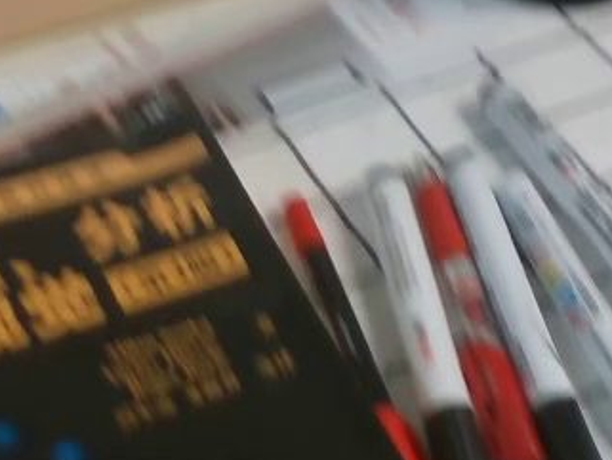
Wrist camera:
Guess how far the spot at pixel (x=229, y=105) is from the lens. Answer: Roughly 458mm
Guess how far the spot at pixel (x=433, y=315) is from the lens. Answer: Roughly 373mm
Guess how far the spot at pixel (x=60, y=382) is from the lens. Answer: Roughly 334mm
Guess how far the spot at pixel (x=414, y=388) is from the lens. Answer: Roughly 370mm
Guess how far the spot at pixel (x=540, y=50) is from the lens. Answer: Roughly 489mm
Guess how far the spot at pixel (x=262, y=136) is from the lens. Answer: Roughly 447mm
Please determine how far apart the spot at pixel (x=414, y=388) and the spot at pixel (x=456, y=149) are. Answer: Roughly 115mm
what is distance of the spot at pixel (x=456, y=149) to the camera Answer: Roughly 447mm
